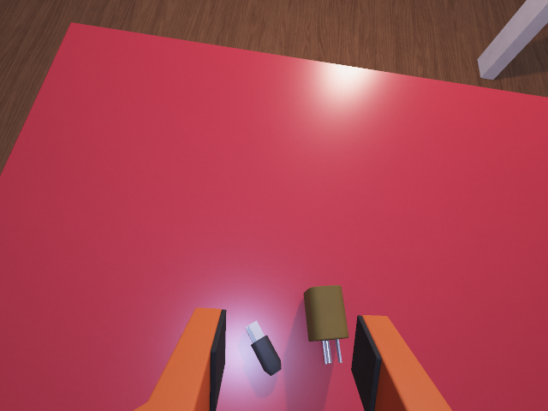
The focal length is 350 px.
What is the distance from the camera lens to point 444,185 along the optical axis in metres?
0.401

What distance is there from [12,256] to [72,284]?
6.2cm

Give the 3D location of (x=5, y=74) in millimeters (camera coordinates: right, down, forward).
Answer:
(-1073, -522, 1402)

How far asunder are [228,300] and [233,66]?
28.4 cm

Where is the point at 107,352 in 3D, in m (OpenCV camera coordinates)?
(-0.142, 0.125, 0.298)

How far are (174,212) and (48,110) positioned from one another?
0.186 metres

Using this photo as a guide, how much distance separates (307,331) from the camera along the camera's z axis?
1.031ft

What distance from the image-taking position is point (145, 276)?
1.069 feet

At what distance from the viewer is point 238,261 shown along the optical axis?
13.42 inches

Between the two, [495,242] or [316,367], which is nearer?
[316,367]

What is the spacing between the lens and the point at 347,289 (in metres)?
0.342

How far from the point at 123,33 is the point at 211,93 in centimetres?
14.1

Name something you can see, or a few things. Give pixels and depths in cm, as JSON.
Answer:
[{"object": "plug", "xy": [264, 349], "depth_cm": 30.1}]

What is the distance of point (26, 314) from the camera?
30.3cm

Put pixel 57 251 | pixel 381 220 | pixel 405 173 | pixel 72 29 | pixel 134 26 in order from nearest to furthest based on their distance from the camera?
1. pixel 57 251
2. pixel 381 220
3. pixel 405 173
4. pixel 72 29
5. pixel 134 26

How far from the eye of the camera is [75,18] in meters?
1.555

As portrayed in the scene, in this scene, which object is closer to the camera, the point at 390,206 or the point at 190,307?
the point at 190,307

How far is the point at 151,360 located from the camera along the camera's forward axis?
299mm
